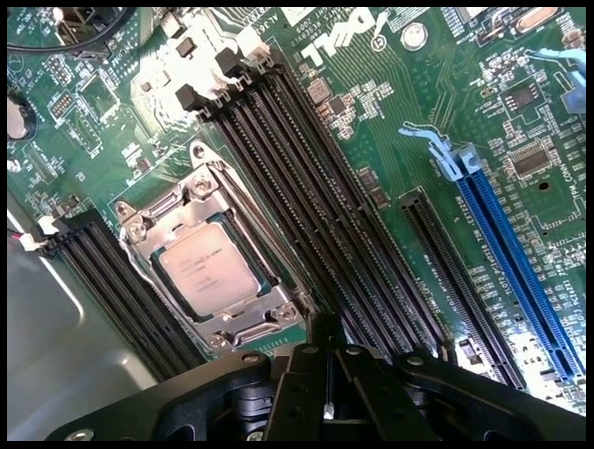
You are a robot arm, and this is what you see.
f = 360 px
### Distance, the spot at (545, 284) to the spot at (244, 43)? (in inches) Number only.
5.5

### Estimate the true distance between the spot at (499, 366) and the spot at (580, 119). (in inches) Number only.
3.7

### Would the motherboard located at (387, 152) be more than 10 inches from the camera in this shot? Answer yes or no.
no

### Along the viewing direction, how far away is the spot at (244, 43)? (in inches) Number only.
4.5

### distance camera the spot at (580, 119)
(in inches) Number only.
4.4

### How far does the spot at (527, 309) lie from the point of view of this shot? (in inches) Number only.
5.0

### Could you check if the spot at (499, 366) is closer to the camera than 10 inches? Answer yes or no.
yes

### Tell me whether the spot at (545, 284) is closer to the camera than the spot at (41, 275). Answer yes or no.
yes

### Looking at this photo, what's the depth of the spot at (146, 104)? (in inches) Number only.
6.1

